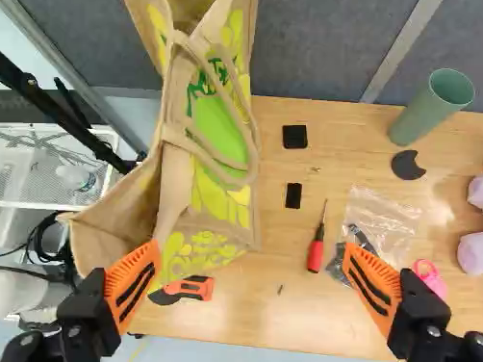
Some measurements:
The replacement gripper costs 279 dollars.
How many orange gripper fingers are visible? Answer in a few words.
Two orange fingers.

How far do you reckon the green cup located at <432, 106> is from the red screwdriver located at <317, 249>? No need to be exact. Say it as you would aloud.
three hundred fifty-nine millimetres

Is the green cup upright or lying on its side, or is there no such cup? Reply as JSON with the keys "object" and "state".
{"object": "green cup", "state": "upright"}

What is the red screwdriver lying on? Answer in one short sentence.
The red screwdriver is lying on the wooden table.

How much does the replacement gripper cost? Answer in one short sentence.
The replacement gripper costs 279 dollars.

